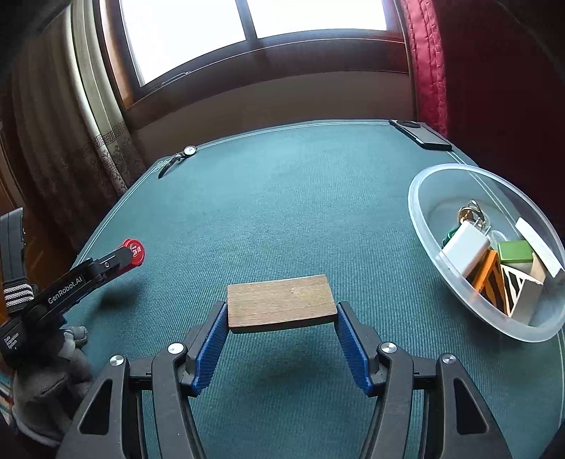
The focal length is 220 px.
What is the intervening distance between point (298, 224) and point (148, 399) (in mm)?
214

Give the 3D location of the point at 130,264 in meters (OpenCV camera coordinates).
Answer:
(-0.153, 0.016, 0.177)

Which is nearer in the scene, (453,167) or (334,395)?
(334,395)

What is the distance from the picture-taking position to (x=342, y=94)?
515 millimetres

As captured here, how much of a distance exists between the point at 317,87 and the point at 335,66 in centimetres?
8.9

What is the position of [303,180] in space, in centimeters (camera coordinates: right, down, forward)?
(2.5, -8.9, 27.1)

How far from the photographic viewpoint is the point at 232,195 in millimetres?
280

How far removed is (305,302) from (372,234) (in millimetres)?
112

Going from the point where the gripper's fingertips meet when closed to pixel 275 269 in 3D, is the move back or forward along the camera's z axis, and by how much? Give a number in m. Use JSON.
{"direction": "forward", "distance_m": 0.057}

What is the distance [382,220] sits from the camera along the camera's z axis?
20.0 centimetres

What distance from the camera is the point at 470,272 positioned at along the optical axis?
4.44 inches

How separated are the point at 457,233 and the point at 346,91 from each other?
1.955ft

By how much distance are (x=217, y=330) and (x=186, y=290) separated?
4.41 inches

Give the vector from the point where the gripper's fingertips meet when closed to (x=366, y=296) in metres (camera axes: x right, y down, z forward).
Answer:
(0.060, -0.001, 0.023)

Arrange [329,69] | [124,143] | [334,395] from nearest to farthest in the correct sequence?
1. [334,395]
2. [329,69]
3. [124,143]

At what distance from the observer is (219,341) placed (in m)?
0.094

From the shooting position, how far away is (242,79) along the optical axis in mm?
510

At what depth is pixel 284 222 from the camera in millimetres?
223

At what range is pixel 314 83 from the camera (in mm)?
502

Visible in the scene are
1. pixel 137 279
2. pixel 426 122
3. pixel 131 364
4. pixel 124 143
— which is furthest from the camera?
pixel 124 143

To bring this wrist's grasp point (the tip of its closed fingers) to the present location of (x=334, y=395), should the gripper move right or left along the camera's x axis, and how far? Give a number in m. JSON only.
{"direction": "right", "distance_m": 0.031}

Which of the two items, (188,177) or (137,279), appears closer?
(137,279)

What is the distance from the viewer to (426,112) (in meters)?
0.385

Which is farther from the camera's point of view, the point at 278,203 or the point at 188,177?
the point at 188,177

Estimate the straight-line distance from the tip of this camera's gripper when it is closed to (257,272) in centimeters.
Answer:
6.5

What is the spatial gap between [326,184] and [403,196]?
0.096m

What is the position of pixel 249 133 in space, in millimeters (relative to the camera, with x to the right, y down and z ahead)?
(-83, -277, 470)
